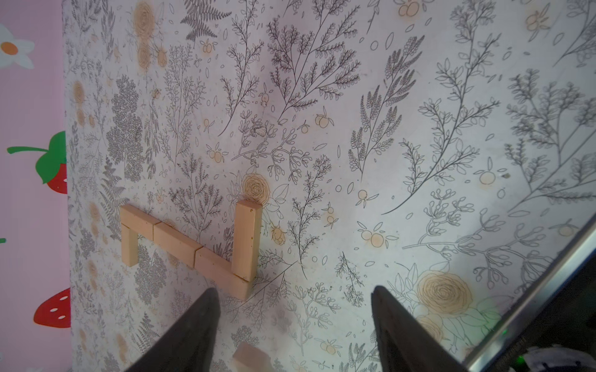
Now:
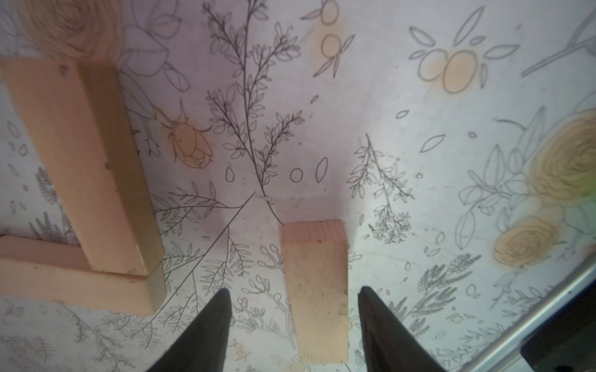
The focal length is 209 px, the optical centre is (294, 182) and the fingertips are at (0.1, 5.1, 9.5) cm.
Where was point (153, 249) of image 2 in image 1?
[253, 271]
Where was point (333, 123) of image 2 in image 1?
[330, 244]
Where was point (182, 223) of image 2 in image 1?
[267, 264]
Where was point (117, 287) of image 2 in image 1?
[237, 282]
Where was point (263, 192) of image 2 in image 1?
[300, 261]
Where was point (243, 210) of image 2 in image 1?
[291, 266]
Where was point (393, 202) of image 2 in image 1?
[354, 284]
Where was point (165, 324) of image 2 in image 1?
[244, 311]
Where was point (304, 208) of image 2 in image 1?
[316, 274]
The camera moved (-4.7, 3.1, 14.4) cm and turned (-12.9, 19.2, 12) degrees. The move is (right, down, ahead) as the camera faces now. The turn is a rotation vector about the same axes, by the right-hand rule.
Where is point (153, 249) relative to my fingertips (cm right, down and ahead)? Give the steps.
Same point in image 1: (253, 271)
Lens distortion: small
With the camera's turn undone = (253, 271) rotated by (12.9, -19.2, -12) degrees = (195, 240)
Parallax in x = 195 - 153 = 42 px
Pixels from centre = 195 - 294 = -99 px
Depth = (focal length · move right - pixels from centre · move ahead) / parallax = (209 · (-4.7) - (-99) · 14.4) / 42 = (-982.3 - (-1425.6)) / 42 = 443.3 / 42 = 10.6 cm
Right of the camera ≈ -7.1 cm
Down from the camera ≈ 3.2 cm
From the fingertips = (right, down, depth) - fingertips = (-7.1, 3.2, 10.6) - (0.1, 5.1, 9.5) = (-7.2, -1.9, 1.1) cm
Between the fingers? no
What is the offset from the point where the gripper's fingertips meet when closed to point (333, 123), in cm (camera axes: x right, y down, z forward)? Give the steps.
Same point in image 1: (330, 244)
Lens distortion: small, but non-square pixels can throw off triangulation
Depth ≈ 8.5 cm
Right of the camera ≈ 1.6 cm
Down from the camera ≈ -2.2 cm
From the fingertips = (right, down, depth) - fingertips = (1.6, -2.2, 8.5) - (0.1, 5.1, 9.5) = (1.5, -7.3, -1.0) cm
Between the fingers? no
